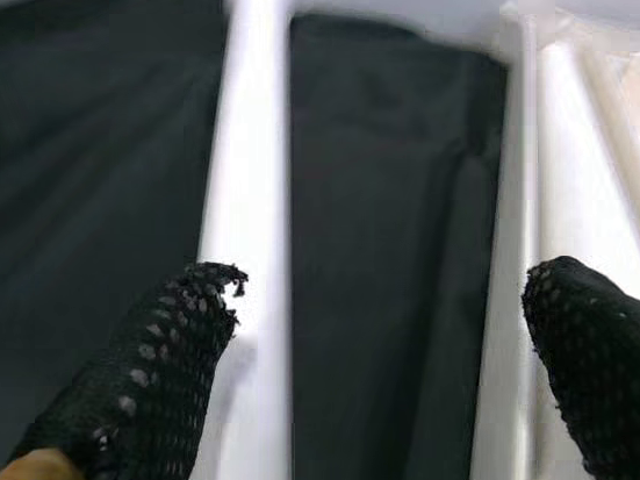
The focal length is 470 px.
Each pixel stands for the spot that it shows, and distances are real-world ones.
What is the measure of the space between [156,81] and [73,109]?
45mm

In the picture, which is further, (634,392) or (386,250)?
(386,250)

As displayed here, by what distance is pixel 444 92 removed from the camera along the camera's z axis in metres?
0.28

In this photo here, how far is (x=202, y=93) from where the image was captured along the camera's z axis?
0.763ft

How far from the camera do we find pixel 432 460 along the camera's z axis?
111 millimetres

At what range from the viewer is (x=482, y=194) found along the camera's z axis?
0.649ft

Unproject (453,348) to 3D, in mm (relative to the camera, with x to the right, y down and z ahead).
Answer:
(39, 31, 135)

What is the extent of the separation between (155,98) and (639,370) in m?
0.22

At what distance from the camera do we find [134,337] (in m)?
0.07

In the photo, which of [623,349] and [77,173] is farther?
[77,173]

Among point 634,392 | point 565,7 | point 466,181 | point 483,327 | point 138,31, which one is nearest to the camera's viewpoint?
point 634,392

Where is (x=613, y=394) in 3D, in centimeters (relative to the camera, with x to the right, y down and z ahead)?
(4.4, 2.3, 6.8)

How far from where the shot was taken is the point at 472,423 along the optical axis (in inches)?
4.71

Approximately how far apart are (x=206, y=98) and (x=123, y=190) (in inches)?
3.01

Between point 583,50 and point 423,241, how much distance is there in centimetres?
22.1

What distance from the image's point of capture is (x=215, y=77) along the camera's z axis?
24.9 centimetres

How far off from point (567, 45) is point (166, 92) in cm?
25.4

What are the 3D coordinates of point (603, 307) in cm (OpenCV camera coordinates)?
(4.5, 1.1, 7.4)

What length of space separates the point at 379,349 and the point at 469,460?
0.119 ft

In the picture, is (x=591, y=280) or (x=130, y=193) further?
(x=130, y=193)

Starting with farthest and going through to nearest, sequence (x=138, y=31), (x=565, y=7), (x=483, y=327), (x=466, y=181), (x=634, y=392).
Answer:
1. (x=565, y=7)
2. (x=138, y=31)
3. (x=466, y=181)
4. (x=483, y=327)
5. (x=634, y=392)

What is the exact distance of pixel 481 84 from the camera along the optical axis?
29.8 cm

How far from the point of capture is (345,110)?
0.24 metres
